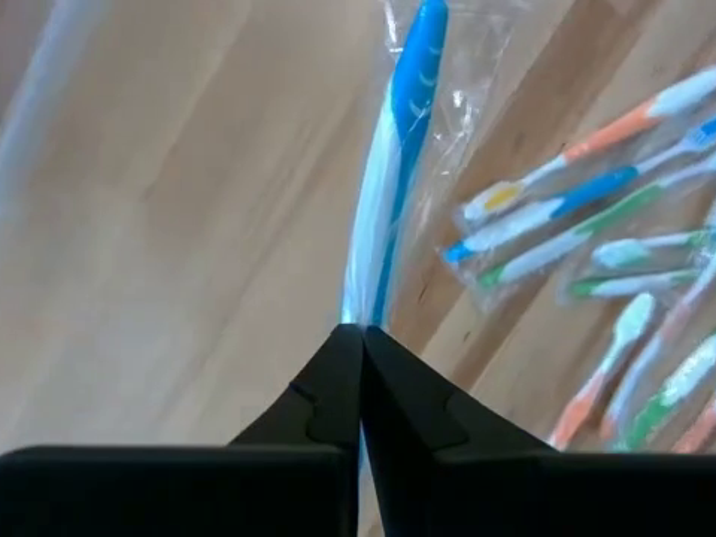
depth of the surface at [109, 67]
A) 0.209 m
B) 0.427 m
A)
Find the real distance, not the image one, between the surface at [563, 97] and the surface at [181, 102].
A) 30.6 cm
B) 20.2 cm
B)
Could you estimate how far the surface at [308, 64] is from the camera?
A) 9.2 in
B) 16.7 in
A)
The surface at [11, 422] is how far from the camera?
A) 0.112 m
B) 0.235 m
B)
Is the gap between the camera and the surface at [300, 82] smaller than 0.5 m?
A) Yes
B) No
A)
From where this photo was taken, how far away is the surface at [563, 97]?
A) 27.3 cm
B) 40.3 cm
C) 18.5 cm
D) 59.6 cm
A)
